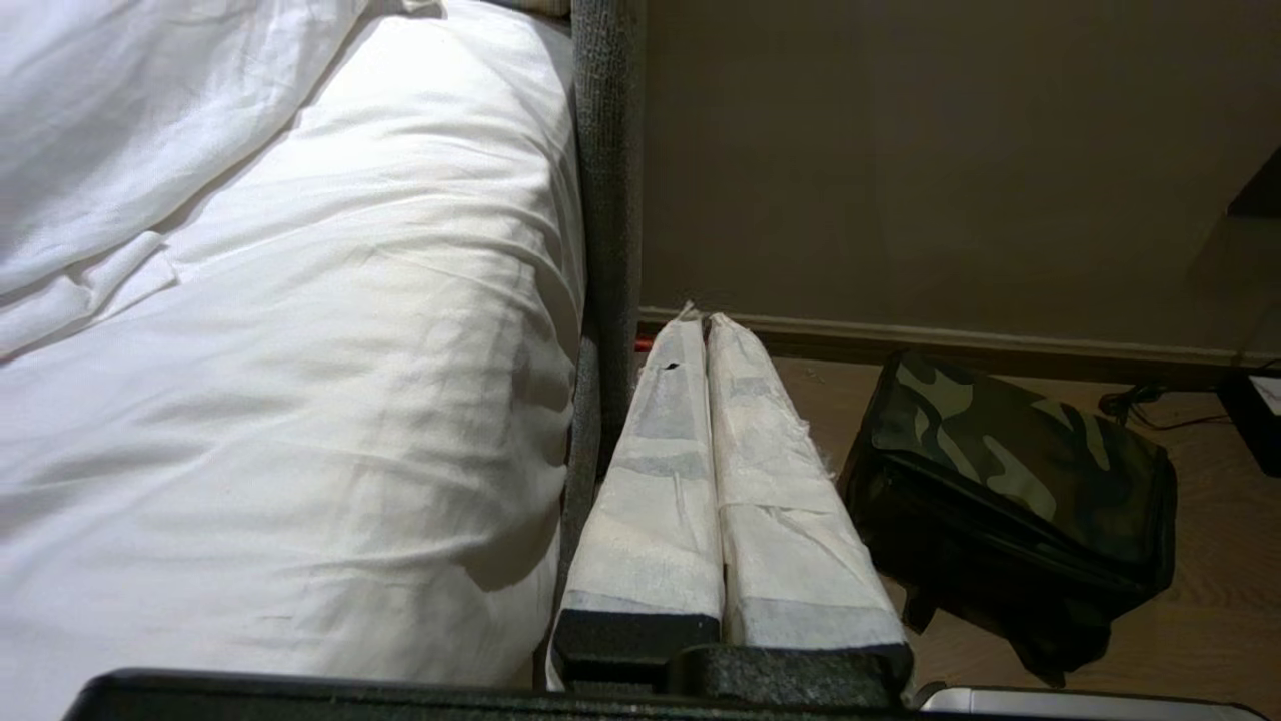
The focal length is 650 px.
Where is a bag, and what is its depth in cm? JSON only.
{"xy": [1010, 492], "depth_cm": 70.9}
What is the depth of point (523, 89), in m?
0.467
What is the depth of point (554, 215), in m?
0.451
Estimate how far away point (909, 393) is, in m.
0.789
